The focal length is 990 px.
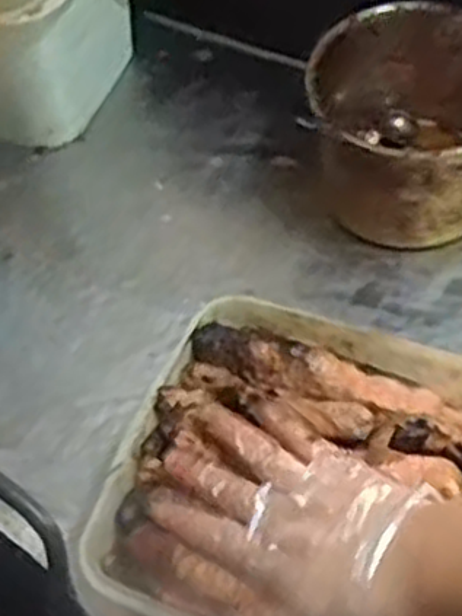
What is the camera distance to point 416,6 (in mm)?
841

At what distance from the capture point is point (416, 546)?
49.4 cm

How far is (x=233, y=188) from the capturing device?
0.90 meters

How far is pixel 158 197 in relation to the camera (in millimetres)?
881

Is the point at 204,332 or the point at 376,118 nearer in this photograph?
the point at 204,332

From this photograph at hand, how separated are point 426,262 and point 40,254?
0.32 meters

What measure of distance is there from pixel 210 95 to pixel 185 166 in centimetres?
9.4

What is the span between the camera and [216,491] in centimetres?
57.7

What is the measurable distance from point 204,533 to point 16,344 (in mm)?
300

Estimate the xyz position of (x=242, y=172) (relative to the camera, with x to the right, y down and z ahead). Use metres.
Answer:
(0.011, -0.119, 0.910)

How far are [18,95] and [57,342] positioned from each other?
0.22m

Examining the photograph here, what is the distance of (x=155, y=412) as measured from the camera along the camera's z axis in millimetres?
643

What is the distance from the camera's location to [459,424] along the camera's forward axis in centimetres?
66.0

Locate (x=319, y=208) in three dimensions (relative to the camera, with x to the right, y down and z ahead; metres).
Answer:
(0.077, -0.084, 0.875)

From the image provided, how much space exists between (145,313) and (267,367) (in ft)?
0.61

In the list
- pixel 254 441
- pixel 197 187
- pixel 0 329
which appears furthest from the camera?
pixel 197 187

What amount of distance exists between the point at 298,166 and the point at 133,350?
9.28 inches

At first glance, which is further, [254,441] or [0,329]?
[0,329]

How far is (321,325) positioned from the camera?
683 millimetres

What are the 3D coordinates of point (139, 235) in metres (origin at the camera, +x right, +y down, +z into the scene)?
(-0.077, -0.060, 0.859)

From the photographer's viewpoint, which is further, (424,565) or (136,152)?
(136,152)

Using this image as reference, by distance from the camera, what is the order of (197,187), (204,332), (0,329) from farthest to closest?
(197,187)
(0,329)
(204,332)

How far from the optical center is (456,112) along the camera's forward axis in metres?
0.91
